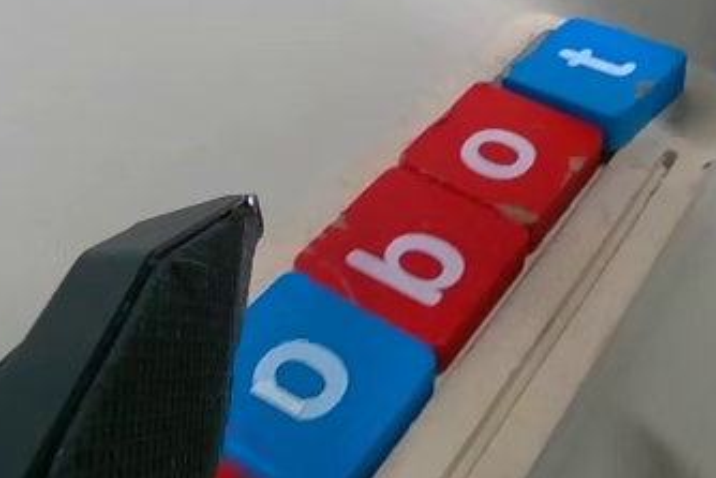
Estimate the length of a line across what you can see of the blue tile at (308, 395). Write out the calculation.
Real size ≈ 3.0 cm
Edge pixels: (250, 472), (370, 313)
Size in the image = √((370 − 250)² + (472 − 313)²) = 199 px
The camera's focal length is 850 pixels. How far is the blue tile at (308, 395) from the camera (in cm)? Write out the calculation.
Depth = focal length × real size ÷ size in the image = 850 × 3.0 ÷ 199 = 12.8 cm
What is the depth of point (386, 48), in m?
0.206
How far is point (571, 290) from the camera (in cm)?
14.9
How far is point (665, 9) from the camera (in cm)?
22.6
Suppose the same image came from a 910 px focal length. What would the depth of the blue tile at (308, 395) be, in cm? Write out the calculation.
Depth = focal length × real size ÷ size in the image = 910 × 3.0 ÷ 199 = 13.7 cm
